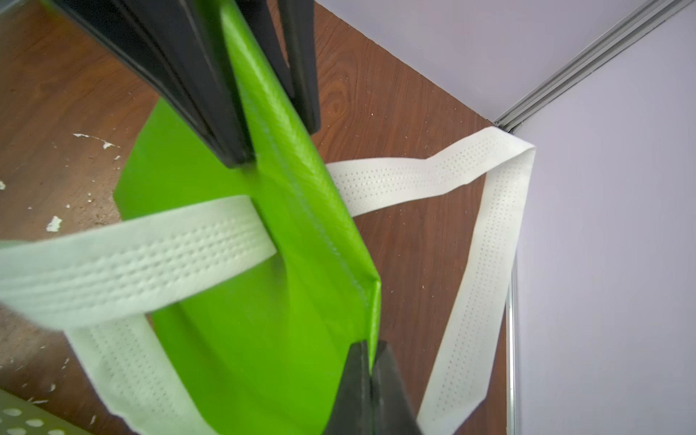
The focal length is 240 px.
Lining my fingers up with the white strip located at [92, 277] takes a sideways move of 6.7 cm to the left.
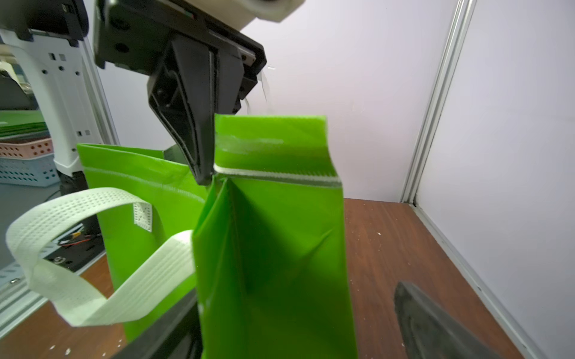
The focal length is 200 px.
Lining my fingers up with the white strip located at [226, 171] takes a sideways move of 3.0 cm to the left.
